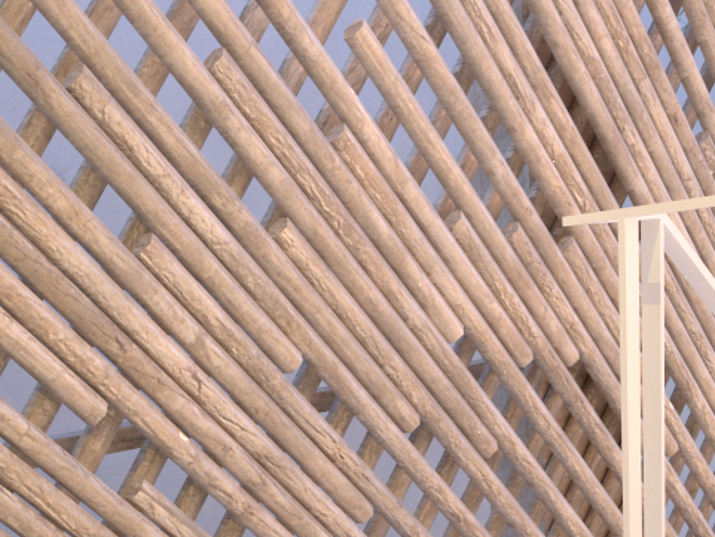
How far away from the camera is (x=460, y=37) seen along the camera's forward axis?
2.00 metres

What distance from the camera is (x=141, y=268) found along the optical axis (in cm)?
157

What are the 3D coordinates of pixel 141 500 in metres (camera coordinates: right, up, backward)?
(-0.26, -0.26, -1.53)

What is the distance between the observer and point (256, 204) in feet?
12.0

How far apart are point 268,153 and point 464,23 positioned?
42 cm

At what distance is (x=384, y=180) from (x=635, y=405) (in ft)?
2.54

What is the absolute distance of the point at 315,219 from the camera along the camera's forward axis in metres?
1.76

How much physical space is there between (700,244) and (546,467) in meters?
0.50

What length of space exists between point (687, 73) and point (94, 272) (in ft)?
4.18

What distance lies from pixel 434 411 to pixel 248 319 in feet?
1.19

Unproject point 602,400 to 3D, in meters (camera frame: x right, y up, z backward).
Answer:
(0.45, -0.22, -2.36)

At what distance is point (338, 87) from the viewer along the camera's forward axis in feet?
5.94

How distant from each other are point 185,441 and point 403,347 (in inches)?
16.3

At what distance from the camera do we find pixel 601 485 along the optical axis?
220 cm

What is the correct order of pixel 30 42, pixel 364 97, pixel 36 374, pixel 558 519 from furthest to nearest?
1. pixel 364 97
2. pixel 30 42
3. pixel 558 519
4. pixel 36 374

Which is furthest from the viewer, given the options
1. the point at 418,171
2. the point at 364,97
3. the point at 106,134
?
the point at 364,97

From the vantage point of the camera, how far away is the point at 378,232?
1849 millimetres

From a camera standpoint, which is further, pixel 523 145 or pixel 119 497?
pixel 523 145

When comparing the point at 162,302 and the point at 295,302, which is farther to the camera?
the point at 295,302

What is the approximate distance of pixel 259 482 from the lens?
1.65 m

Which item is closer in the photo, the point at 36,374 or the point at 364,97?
the point at 36,374

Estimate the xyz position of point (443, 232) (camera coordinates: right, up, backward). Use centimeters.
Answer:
(12, 5, -194)

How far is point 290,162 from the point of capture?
175cm
